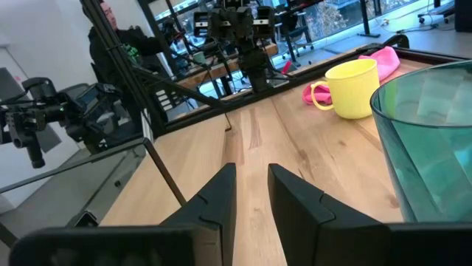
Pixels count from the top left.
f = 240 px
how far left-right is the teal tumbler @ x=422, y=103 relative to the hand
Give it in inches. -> 4.9 right
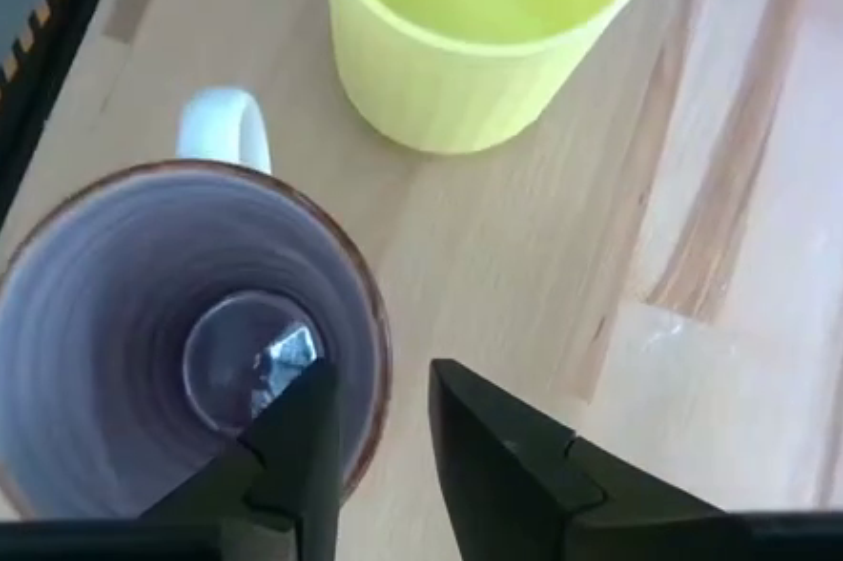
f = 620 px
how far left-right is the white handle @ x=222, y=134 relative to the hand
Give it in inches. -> 1.6 left
